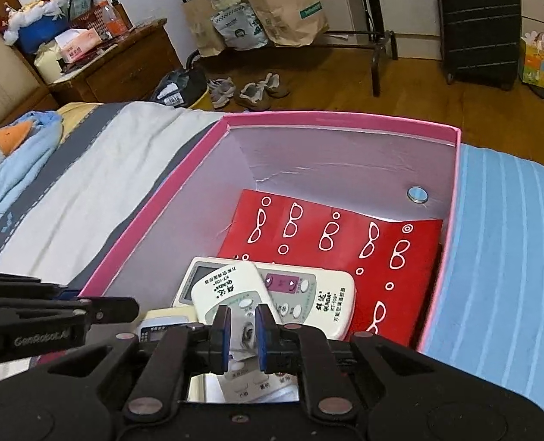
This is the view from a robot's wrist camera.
estimated 3D distance, the spot at pixel (x=463, y=85) to the spot at pixel (x=126, y=26): 1367 mm
estimated 3D distance, the spot at pixel (x=58, y=174) to the spot at pixel (x=199, y=25): 1217 mm
estimated 3D distance, the spot at pixel (x=218, y=35) to the spot at pixel (x=263, y=289): 1531 mm
